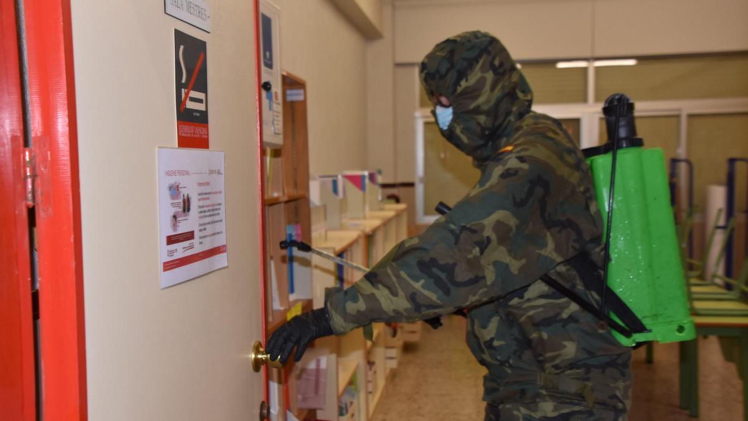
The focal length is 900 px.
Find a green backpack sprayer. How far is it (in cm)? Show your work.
Location: (628, 241)
Edge pixels: (583, 151), (693, 336)
Size in pixels = √((693 - 583)² + (336 - 151)²) = 215 px
Real size ≈ 51.1 cm
Distance from the camera = focal length × real size / size in pixels = 900 × 51.1 / 215 = 213.9 cm
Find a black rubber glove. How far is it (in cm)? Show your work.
Location: (298, 335)
Edge pixels: (269, 353), (326, 315)
Size in pixels = √((326 - 269)² + (353 - 315)²) = 69 px
Real size ≈ 15.2 cm
Distance from the camera = focal length × real size / size in pixels = 900 × 15.2 / 69 = 198.3 cm
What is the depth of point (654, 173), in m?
2.140
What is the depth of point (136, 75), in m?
1.555
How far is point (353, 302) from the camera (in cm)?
190.8
